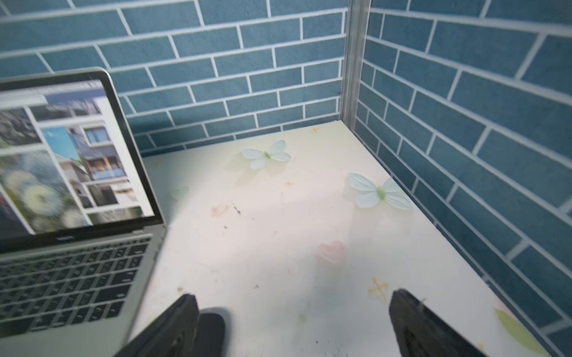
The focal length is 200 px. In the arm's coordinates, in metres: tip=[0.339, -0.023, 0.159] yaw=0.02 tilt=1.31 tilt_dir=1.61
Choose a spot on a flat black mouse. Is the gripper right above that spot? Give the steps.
Flat black mouse: pixel (210, 330)
Going straight down, the gripper lands: below the picture
Error right in the picture ≈ -0.095 m
Error up in the picture ≈ 0.022 m
Picture right, in the arm's axes = (cos(yaw), sin(yaw)) = (cos(0.02), sin(0.02)) = (1.000, 0.020)
Picture up, in the arm's axes = (-sin(yaw), cos(yaw)) = (-0.020, 1.000)
Move = error right × picture right + error up × picture up = -0.095 × (1.000, 0.020) + 0.022 × (-0.020, 1.000) = (-0.095, 0.020) m
Target = tip + move = (0.339, -0.023) + (-0.095, 0.020) = (0.244, -0.003) m
Distance to move = √((-0.095)² + 0.020²) = 0.097 m
Lined up (within 0.02 m)? 0.097 ≥ 0.02, so no
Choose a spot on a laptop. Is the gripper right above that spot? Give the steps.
Laptop: pixel (77, 262)
Going straight down, the gripper lands: below the picture
Error right in the picture ≈ -0.315 m
Error up in the picture ≈ 0.104 m
Picture right, in the arm's axes = (cos(yaw), sin(yaw)) = (cos(0.02), sin(0.02)) = (1.000, 0.020)
Picture up, in the arm's axes = (-sin(yaw), cos(yaw)) = (-0.020, 1.000)
Move = error right × picture right + error up × picture up = -0.315 × (1.000, 0.020) + 0.104 × (-0.020, 1.000) = (-0.317, 0.098) m
Target = tip + move = (0.339, -0.023) + (-0.317, 0.098) = (0.022, 0.075) m
Distance to move = √((-0.317)² + 0.098²) = 0.332 m
Lined up (within 0.02 m)? 0.332 ≥ 0.02, so no
